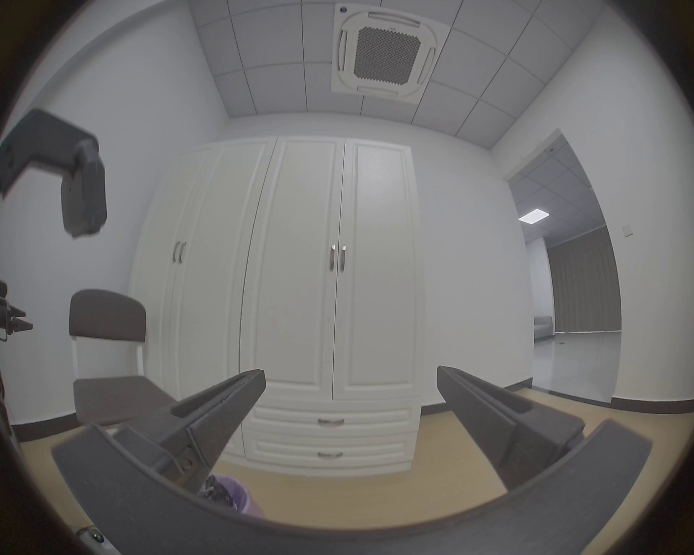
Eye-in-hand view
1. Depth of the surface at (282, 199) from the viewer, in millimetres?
829 millimetres
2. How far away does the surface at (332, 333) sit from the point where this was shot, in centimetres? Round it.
74 centimetres
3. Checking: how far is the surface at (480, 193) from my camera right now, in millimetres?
1637 millimetres
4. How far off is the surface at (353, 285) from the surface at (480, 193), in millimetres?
1899 millimetres
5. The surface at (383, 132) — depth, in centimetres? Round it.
167 centimetres
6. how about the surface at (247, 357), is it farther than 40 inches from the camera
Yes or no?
no
